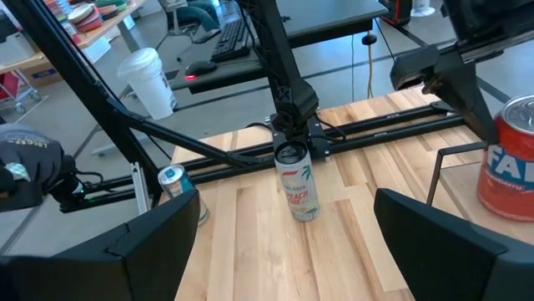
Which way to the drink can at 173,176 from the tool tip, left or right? The answer is left.
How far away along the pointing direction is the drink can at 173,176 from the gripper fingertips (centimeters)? It's 35.0 cm.
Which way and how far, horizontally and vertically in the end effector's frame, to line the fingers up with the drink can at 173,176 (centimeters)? Shift 17.7 cm to the left and 16.0 cm down.
